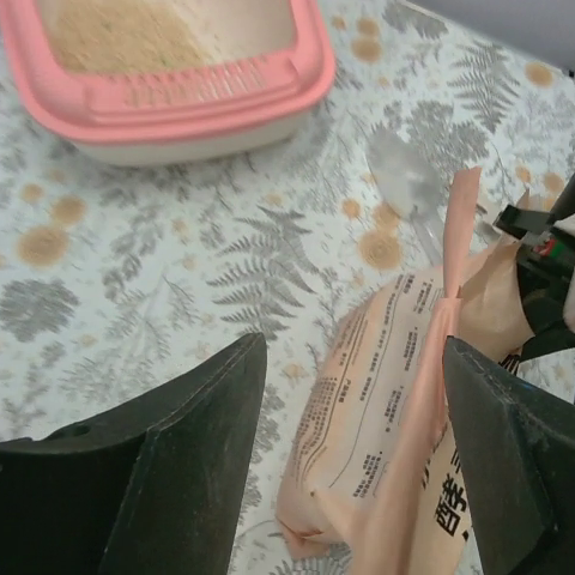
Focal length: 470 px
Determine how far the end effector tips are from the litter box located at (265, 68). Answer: 36.5 cm.
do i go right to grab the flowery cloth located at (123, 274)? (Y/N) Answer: N.
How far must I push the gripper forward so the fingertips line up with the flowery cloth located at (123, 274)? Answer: 20.0 cm.
